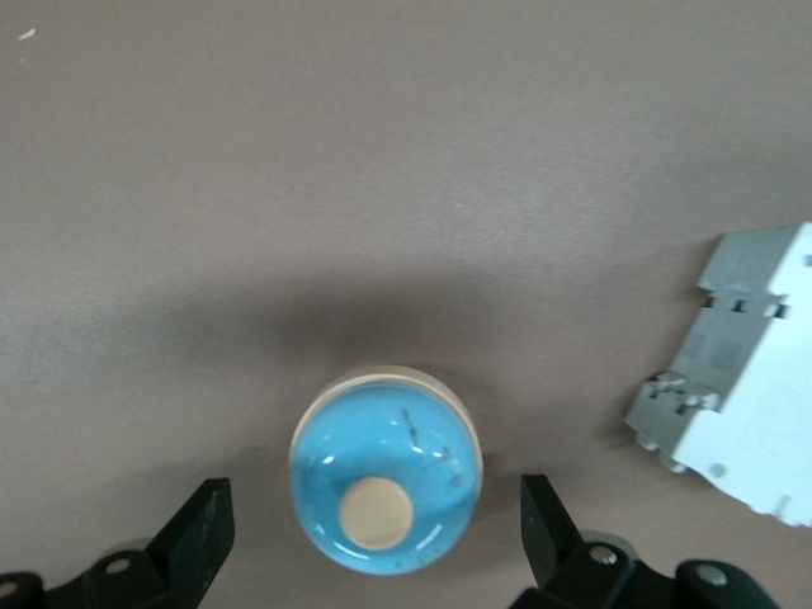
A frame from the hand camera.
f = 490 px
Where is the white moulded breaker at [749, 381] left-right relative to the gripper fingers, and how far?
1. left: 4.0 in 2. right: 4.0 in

2

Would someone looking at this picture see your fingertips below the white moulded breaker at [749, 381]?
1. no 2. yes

2

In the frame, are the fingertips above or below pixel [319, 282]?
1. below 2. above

1

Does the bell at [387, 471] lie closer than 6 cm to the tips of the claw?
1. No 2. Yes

2

